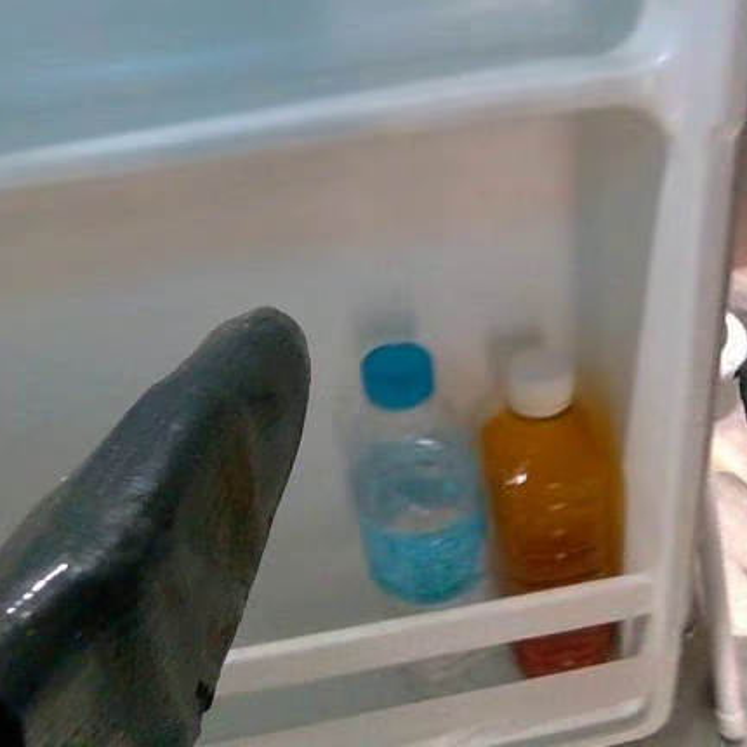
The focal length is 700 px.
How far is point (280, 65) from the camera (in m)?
0.225
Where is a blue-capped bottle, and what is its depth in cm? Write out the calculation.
Location: (414, 473)
Edge pixels: (353, 482), (476, 466)
Size in the image = √((476 - 353)² + (482 - 466)²) = 124 px
True size ≈ 5.5 cm
Distance from the camera = focal length × true size / size in the image = 700 × 5.5 / 124 = 31.0 cm
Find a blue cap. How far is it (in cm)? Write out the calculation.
Location: (398, 383)
Edge pixels: (362, 376), (433, 376)
Size in the image = 433 - 362 = 71 px
True size ≈ 3.0 cm
Distance from the camera = focal length × true size / size in the image = 700 × 3.0 / 71 = 29.6 cm
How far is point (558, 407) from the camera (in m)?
0.310
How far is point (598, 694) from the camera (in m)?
0.343
